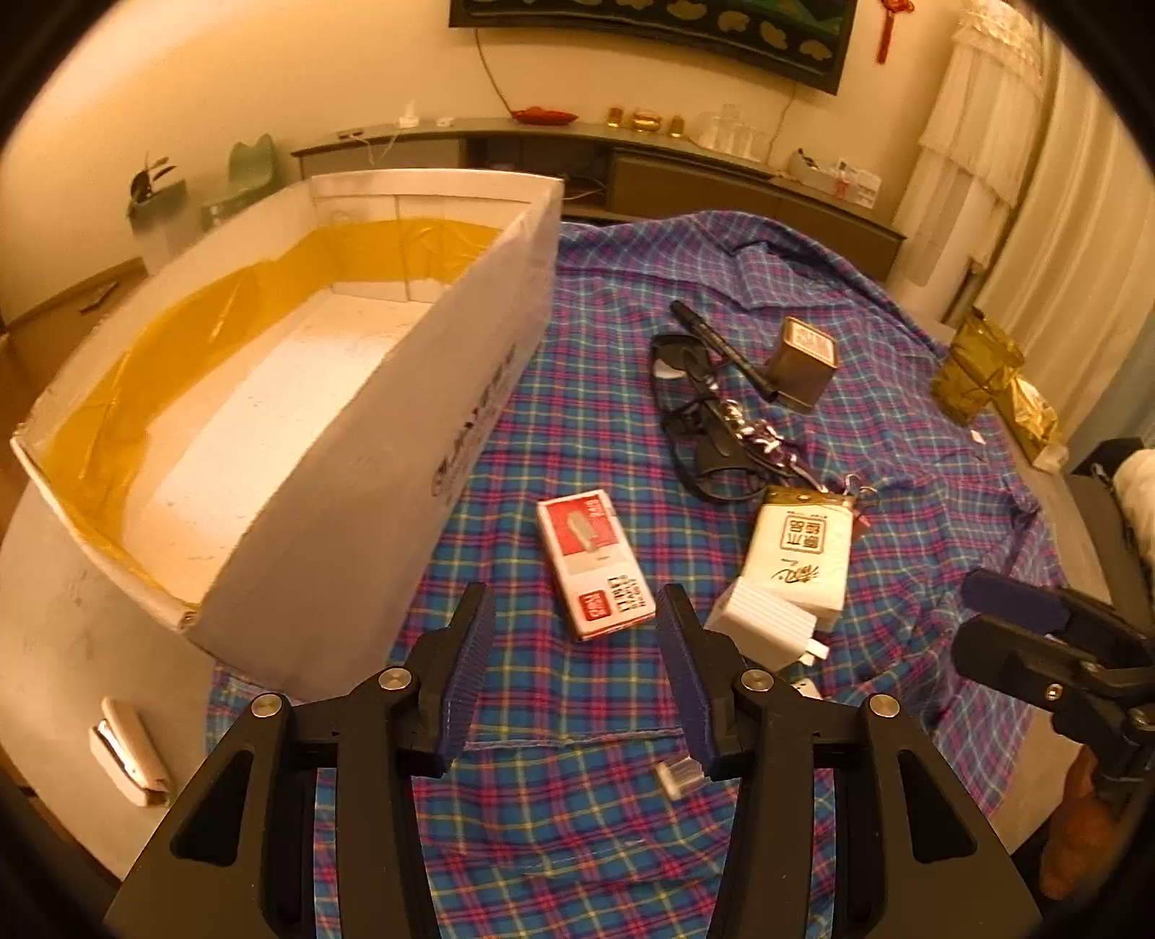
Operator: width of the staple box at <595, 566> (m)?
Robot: Roughly 0.038 m
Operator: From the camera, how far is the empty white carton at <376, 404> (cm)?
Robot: Roughly 11.7 cm
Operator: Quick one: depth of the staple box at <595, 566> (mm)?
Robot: Roughly 201 mm
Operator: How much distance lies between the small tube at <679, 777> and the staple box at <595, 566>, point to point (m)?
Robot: Roughly 0.104 m
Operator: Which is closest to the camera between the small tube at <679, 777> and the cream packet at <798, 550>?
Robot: The small tube
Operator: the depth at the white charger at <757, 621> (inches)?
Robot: Roughly 6.6 in
